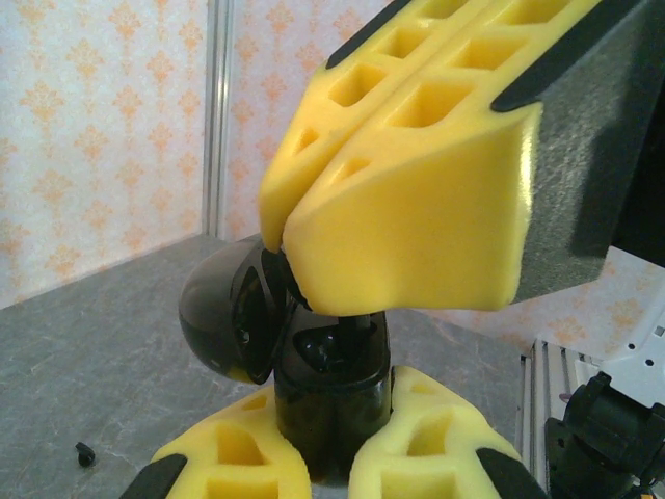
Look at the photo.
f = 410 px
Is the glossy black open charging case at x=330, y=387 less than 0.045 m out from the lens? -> no
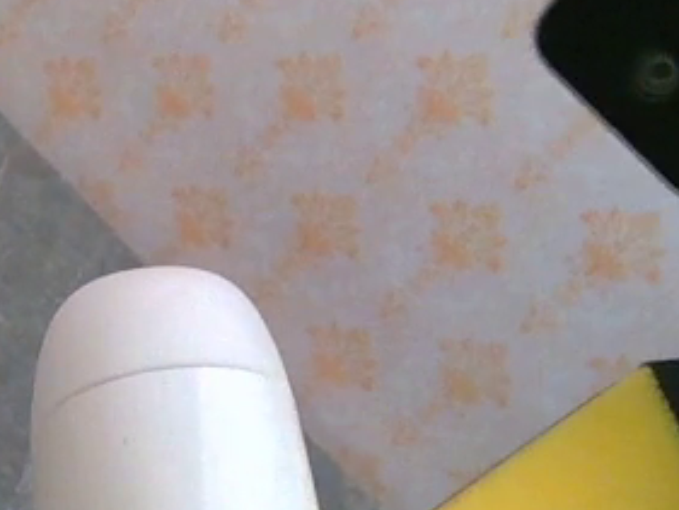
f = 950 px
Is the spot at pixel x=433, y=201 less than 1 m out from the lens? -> yes
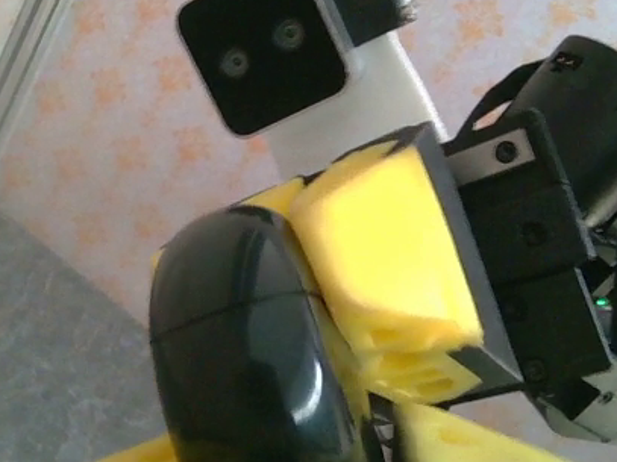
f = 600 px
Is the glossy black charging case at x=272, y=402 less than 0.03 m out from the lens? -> no
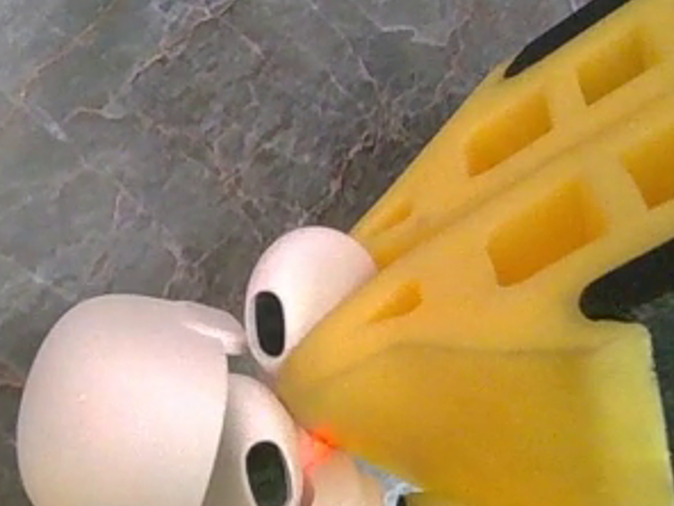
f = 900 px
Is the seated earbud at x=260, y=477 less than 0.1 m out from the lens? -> yes
